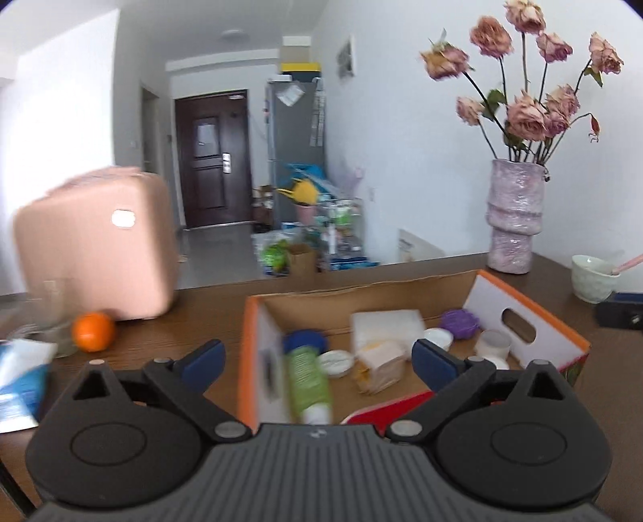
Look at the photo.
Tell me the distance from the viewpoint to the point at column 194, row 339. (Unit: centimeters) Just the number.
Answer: 39.2
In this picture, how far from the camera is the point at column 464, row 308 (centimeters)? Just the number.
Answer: 41.9
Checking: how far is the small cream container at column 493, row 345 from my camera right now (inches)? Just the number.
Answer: 12.0
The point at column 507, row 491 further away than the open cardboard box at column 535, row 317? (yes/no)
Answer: no
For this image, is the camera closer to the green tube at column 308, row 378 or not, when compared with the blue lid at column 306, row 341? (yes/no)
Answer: yes
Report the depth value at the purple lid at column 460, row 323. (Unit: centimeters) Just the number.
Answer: 36.1
